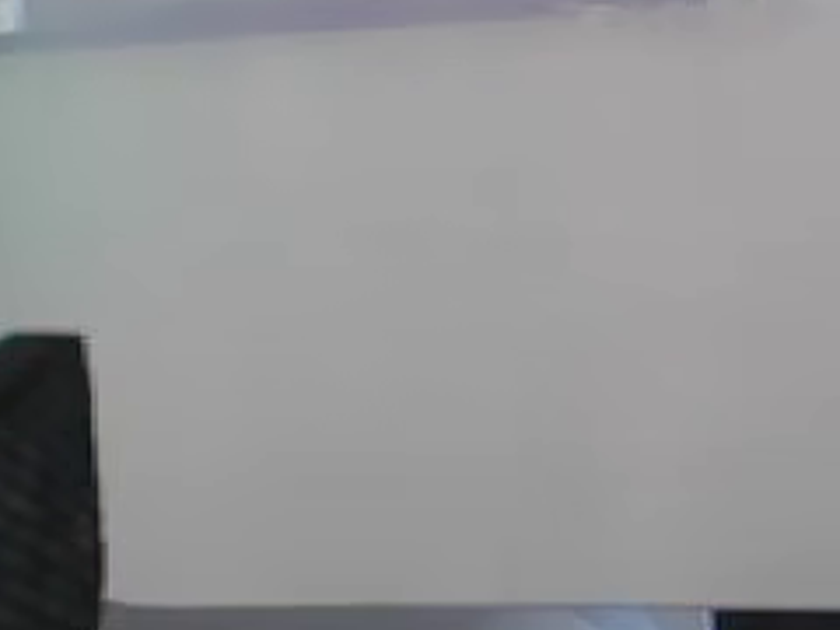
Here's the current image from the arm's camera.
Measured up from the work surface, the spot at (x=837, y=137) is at 0.0 cm.
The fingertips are 15.0 cm off the work surface.
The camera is 26.7 cm above the work surface.
